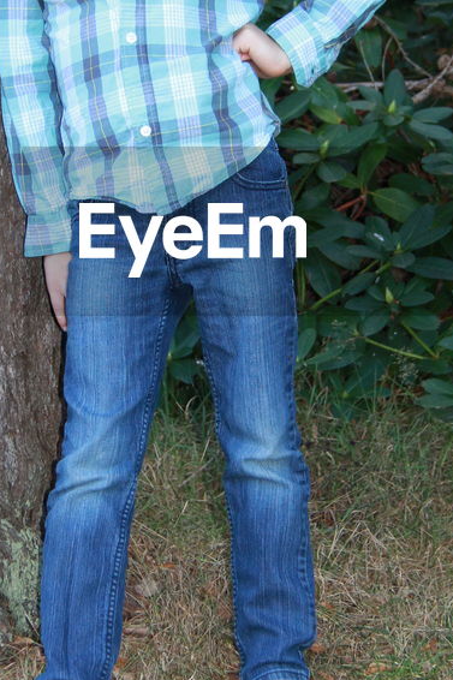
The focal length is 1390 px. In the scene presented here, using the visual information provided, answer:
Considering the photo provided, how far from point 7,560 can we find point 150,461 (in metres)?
0.66

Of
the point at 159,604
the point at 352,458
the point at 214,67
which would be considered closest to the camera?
the point at 214,67

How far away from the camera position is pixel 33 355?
2442mm

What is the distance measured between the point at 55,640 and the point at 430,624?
2.34 ft

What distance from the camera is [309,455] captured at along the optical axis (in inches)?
123

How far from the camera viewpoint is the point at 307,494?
2.36 m

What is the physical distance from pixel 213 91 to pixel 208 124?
50mm

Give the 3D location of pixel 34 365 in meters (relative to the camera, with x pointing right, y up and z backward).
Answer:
(-0.34, -0.05, -2.45)

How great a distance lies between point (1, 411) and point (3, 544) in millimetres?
233

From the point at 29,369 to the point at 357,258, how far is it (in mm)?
1052

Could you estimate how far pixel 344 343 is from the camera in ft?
10.4

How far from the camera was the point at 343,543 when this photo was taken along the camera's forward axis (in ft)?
9.33

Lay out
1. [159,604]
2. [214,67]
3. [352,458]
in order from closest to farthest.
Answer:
[214,67] < [159,604] < [352,458]

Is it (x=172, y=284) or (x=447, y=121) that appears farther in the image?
(x=447, y=121)

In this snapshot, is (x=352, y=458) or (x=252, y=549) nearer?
(x=252, y=549)

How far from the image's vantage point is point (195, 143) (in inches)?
83.7

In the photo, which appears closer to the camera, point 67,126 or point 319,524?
point 67,126

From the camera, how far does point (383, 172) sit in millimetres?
3418

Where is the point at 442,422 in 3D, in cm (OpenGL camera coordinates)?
(49, -18, -321)

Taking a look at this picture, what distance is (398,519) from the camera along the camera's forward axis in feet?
9.58

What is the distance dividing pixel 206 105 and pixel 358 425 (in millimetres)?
1271

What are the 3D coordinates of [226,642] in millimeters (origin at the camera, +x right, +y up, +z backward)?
(-1, -541, -2554)

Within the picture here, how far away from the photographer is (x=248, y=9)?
85.5 inches
